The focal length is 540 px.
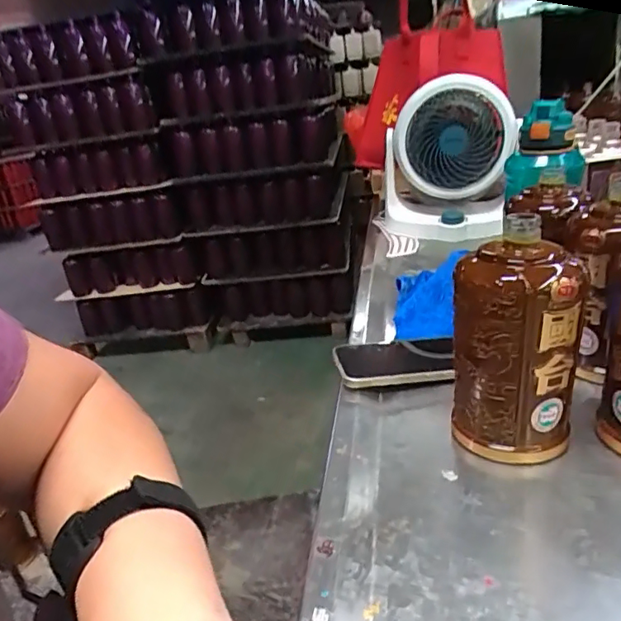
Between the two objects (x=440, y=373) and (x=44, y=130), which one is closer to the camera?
(x=440, y=373)

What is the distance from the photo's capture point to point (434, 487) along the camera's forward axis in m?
0.402

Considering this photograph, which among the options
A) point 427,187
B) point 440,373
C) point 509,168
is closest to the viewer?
point 440,373

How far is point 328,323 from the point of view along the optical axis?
210.3cm

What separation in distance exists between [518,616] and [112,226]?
6.314 ft

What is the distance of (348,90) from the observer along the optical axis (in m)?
2.621

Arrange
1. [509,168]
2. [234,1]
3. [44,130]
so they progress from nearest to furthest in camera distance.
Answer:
[509,168] → [234,1] → [44,130]

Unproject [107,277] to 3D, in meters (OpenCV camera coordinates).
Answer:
(-0.786, -0.127, 2.103)

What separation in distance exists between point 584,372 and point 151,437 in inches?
15.92

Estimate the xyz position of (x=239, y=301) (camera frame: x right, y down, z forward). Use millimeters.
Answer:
(-281, -34, 2135)

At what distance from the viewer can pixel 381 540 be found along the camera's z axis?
0.360 m

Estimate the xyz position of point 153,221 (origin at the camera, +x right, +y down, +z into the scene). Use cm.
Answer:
(-57.1, -32.2, 196.8)

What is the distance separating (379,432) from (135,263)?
1.796 meters

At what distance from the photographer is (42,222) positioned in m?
2.022

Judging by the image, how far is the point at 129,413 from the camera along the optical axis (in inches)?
14.09

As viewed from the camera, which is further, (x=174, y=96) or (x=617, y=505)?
(x=174, y=96)

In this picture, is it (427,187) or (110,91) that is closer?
(427,187)

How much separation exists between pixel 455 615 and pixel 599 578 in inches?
3.50

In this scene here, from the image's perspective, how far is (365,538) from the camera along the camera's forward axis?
0.360m

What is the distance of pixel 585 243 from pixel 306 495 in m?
0.874

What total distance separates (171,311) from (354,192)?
4.148 ft

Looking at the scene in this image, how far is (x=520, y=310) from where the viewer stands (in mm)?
369

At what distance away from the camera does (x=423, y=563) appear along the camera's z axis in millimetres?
338
